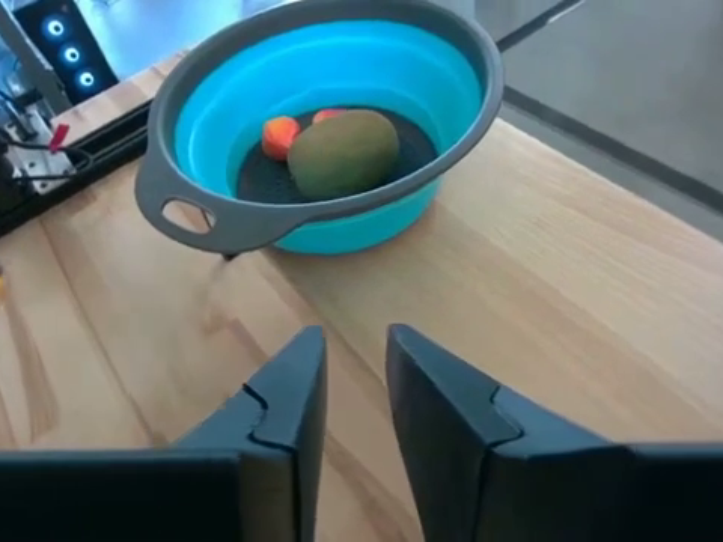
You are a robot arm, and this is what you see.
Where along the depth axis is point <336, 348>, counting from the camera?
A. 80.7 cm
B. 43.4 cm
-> B
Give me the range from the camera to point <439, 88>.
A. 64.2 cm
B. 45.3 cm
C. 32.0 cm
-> C
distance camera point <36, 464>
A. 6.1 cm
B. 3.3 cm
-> B
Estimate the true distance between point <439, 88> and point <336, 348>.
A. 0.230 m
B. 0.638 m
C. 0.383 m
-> A
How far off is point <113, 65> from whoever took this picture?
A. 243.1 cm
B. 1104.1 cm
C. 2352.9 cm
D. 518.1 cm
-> A
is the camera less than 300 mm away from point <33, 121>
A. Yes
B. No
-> B
